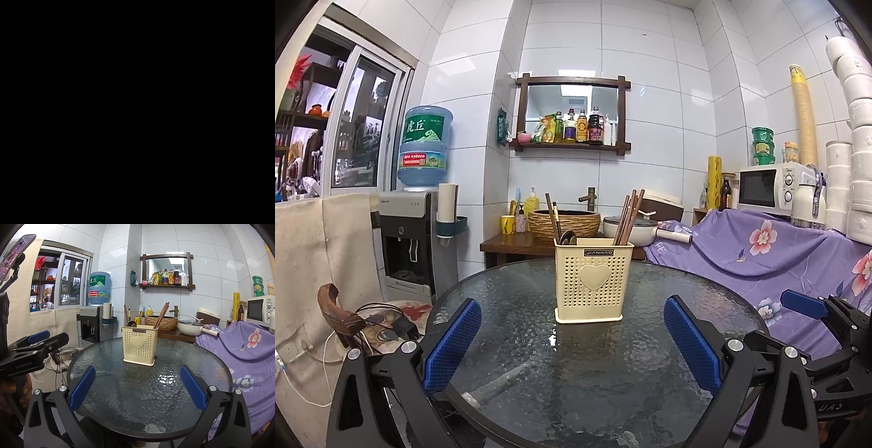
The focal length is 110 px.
Operator: Quick check: how far is point (115, 335) from the cream utensil holder at (139, 344), in cm? Round it. Leave out the unit.
Robot: 97
Operator: I want the one farther from the camera, point (159, 388) or the cream utensil holder at (139, 344).
Robot: cream utensil holder at (139, 344)
Operator: For this image, is the camera closer to point (101, 362) or not, when compared with point (115, 335)?
Robot: Yes.
